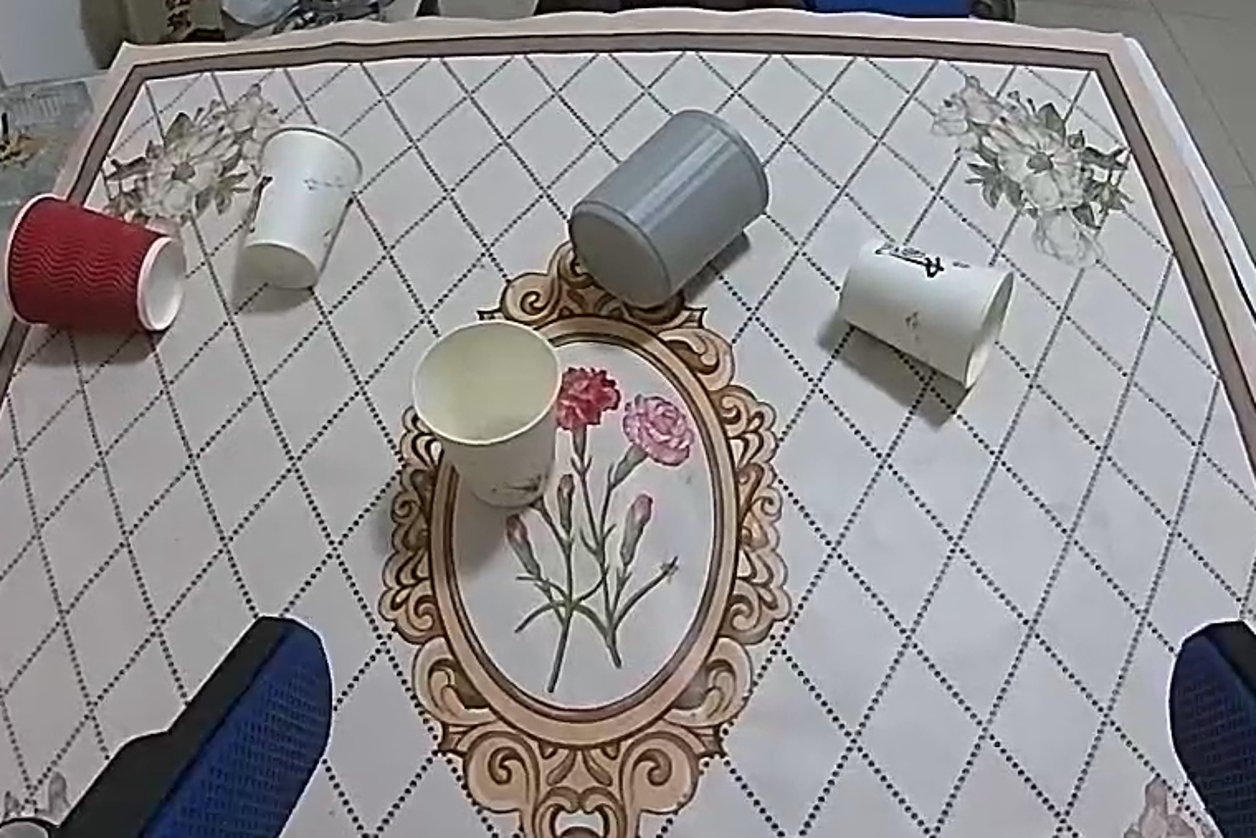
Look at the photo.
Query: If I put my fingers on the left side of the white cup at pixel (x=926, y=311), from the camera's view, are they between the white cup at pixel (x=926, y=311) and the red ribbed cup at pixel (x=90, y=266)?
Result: yes
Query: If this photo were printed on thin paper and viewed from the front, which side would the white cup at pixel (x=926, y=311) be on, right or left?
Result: right
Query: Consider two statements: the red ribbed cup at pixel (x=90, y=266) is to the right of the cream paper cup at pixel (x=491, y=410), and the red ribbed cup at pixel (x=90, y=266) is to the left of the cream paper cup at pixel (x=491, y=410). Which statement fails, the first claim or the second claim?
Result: the first claim
